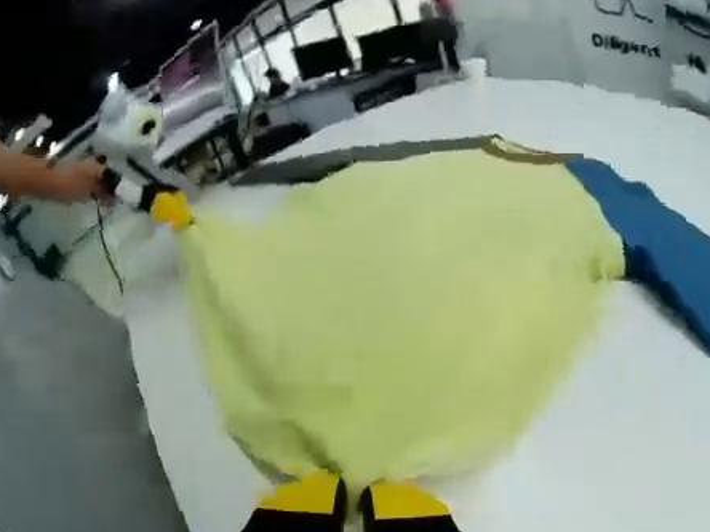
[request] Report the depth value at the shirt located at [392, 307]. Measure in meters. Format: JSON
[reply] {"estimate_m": 0.205}
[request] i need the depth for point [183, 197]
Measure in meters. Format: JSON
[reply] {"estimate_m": 0.354}
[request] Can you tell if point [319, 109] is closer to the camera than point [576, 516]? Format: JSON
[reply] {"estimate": false}
